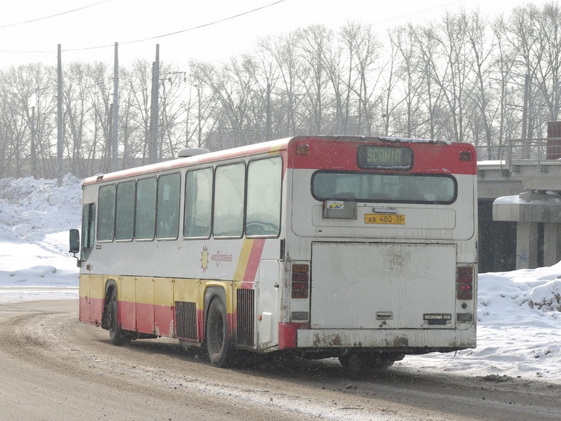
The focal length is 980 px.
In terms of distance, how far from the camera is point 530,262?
127 feet

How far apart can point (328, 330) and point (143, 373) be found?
2.43m

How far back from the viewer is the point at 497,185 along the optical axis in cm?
4122

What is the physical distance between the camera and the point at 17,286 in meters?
35.4

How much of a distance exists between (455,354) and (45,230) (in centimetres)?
4289

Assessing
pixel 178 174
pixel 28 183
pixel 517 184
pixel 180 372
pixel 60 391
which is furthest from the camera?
pixel 28 183

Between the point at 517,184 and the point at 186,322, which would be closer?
the point at 186,322

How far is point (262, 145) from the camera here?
1203 cm

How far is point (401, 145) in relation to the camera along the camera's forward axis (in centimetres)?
1177

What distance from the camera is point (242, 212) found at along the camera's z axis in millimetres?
12293

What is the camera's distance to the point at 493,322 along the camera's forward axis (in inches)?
674

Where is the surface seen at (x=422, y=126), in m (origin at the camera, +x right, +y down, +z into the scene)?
(11.13, -6.56, 76.80)

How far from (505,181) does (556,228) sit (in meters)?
3.57

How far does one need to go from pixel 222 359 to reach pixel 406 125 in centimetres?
6514

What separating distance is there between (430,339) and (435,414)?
290cm

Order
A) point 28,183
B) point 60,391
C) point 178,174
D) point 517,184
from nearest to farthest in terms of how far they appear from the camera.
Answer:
point 60,391
point 178,174
point 517,184
point 28,183

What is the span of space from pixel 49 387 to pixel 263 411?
2.85m

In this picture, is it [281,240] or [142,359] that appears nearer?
[281,240]

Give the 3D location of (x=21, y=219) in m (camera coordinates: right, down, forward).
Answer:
(-14.54, 0.53, 55.13)

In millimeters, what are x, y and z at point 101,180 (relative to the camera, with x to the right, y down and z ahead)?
(-3247, -551, 17867)

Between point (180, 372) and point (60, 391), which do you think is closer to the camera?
point (60, 391)

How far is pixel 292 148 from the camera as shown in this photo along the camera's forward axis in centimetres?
1130

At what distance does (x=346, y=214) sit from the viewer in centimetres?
1130
